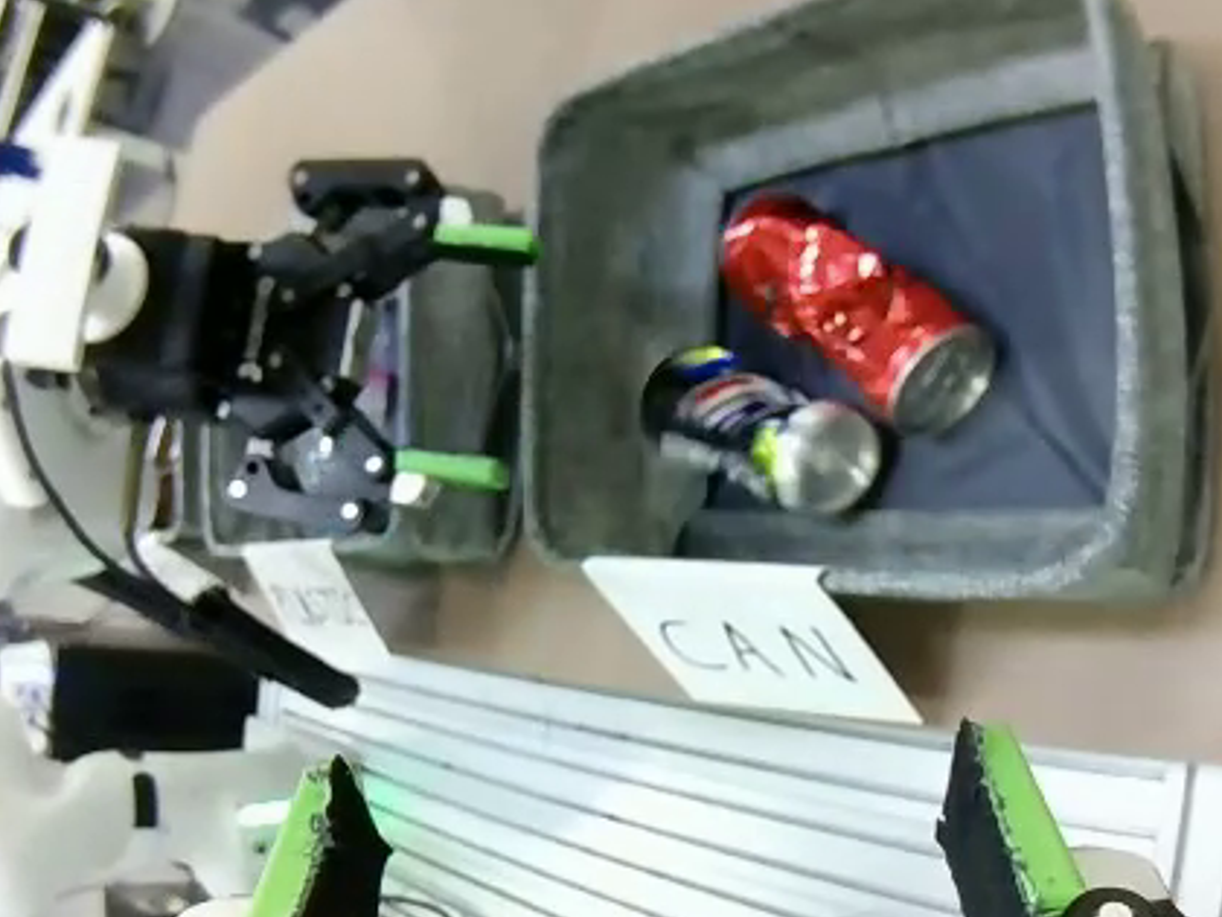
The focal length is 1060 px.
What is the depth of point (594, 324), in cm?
51.5
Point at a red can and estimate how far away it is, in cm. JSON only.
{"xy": [795, 272], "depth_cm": 43.1}
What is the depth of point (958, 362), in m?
0.40
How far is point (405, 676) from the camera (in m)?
0.94
